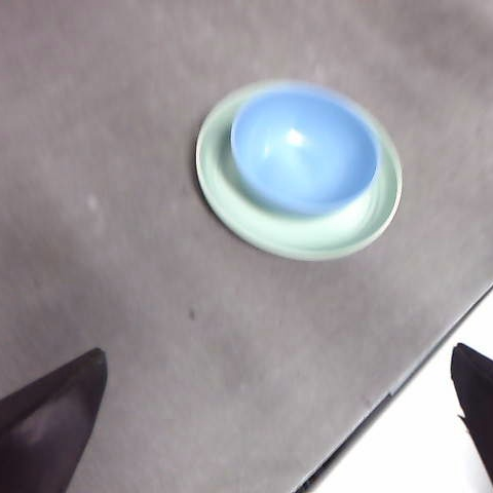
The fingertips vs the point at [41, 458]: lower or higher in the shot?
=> The fingertips are higher in the shot.
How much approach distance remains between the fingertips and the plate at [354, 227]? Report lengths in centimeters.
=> That'd be 32.1 cm.
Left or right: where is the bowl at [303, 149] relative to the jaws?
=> Right, as far as I can tell.
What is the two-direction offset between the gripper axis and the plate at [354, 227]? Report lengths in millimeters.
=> Move the gripper 70 mm right and 68 mm down.
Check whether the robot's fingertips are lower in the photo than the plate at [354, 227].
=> Yes.
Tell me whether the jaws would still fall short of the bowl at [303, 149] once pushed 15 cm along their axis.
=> yes
